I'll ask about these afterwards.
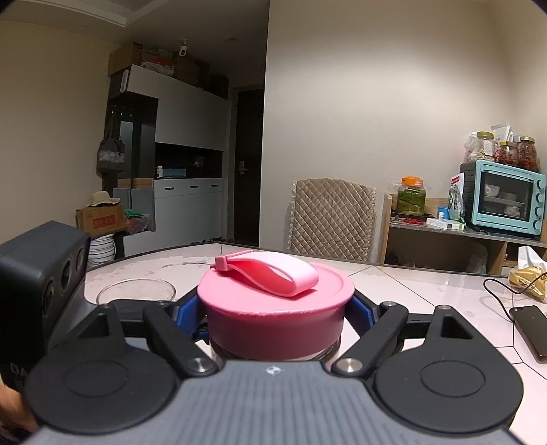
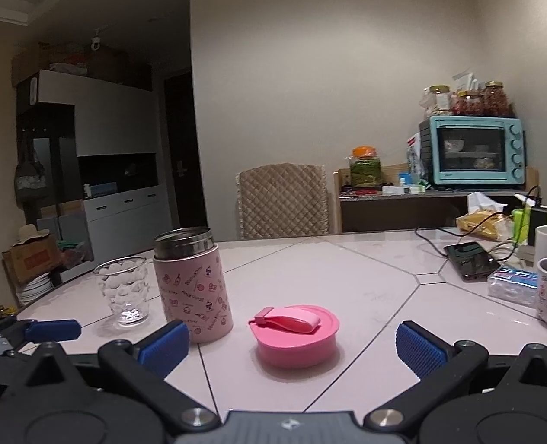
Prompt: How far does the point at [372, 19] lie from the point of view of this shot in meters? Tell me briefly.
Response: 1.34 m or so.

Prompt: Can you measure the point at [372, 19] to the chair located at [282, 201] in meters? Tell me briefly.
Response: Approximately 1.05 m.

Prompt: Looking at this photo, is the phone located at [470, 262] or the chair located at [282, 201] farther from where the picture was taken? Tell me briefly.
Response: The more distant is the chair.

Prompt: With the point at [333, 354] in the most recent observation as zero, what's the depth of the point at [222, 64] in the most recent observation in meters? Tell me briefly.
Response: Around 1.27 m, I think.

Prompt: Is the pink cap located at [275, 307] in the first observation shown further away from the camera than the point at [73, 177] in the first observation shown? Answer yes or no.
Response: no

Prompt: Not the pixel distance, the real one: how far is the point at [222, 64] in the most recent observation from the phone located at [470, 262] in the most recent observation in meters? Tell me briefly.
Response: Straight line: 1.56 m.

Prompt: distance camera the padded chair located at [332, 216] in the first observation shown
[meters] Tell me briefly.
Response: About 1.22 m from the camera.

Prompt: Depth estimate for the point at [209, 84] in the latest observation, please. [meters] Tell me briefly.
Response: Looks like 1.62 m.

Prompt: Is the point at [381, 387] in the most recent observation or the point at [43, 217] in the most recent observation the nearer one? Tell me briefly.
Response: The closer one is the point at [381, 387] in the most recent observation.

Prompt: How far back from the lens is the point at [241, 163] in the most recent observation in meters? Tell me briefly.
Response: I'd estimate 1.64 m.

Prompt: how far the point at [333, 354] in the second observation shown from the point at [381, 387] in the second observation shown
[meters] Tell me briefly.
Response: Roughly 0.07 m in a straight line.

